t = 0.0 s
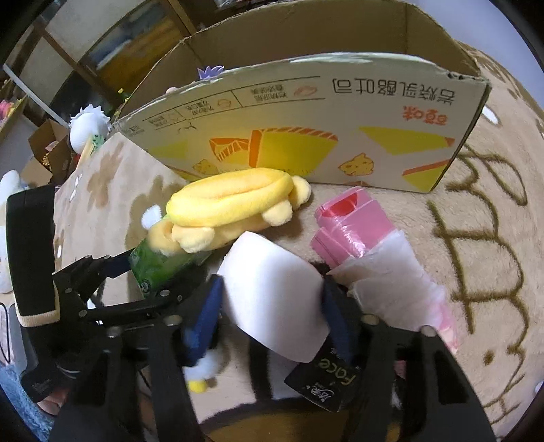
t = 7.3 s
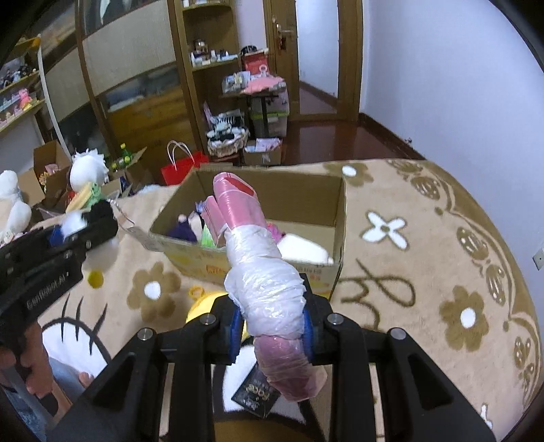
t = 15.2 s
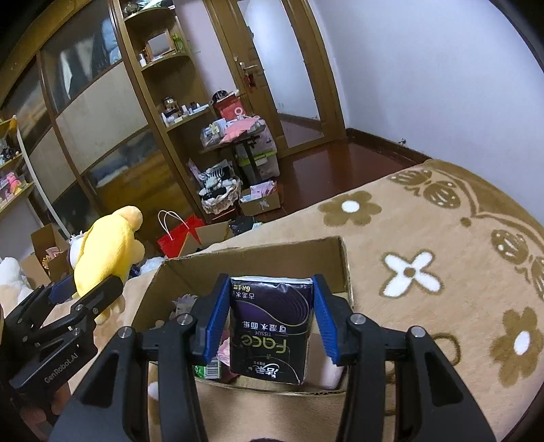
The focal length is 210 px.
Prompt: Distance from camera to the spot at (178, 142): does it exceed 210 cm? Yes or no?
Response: No.

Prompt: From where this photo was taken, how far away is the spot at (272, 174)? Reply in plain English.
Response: Estimated at 158.4 cm.

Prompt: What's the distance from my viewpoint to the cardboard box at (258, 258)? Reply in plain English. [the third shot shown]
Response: About 23.3 cm.

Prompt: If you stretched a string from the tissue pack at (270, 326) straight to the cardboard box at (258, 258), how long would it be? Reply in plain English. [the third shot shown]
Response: ~13.1 cm

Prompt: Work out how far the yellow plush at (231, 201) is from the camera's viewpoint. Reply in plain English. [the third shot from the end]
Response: It's 11.1 cm away.

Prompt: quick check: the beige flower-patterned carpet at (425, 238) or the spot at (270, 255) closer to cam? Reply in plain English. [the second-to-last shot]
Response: The spot at (270, 255) is closer.

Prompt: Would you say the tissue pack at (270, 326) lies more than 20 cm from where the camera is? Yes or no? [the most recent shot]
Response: No.

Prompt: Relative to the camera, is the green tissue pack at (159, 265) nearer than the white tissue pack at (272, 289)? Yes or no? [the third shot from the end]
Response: No.

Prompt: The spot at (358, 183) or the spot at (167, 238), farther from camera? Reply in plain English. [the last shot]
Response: The spot at (358, 183) is deeper.

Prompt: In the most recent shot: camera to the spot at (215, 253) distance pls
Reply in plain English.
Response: 23.9 cm, roughly.

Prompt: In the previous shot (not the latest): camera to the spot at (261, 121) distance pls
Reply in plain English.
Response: Close to 139.1 cm.

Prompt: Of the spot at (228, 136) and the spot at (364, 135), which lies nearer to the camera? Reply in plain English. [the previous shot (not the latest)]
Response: The closer one is the spot at (228, 136).

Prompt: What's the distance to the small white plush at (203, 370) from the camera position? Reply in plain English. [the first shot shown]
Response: 12.5 cm from the camera.

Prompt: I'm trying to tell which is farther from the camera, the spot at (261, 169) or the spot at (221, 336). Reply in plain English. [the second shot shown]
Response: The farther one is the spot at (261, 169).

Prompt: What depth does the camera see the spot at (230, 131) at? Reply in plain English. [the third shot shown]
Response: The spot at (230, 131) sits about 101.6 cm away.

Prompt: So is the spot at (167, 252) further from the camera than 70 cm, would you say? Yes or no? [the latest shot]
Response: Yes.

